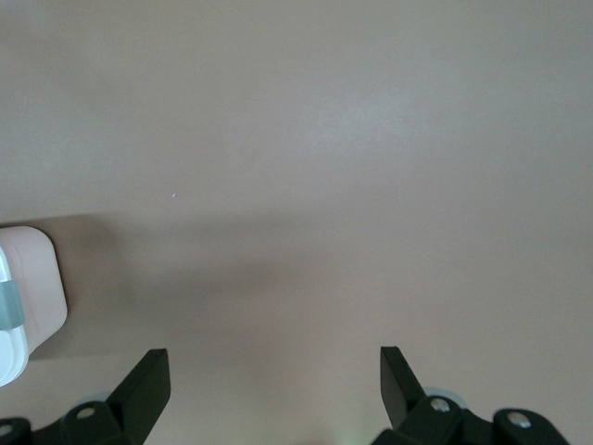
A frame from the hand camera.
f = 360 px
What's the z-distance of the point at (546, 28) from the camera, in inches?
21.4in

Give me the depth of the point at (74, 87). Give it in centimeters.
57.7cm

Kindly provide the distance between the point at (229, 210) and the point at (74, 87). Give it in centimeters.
31.9cm

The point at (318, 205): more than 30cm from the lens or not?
Yes

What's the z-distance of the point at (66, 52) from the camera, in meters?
0.567m

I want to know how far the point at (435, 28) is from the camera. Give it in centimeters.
54.8cm

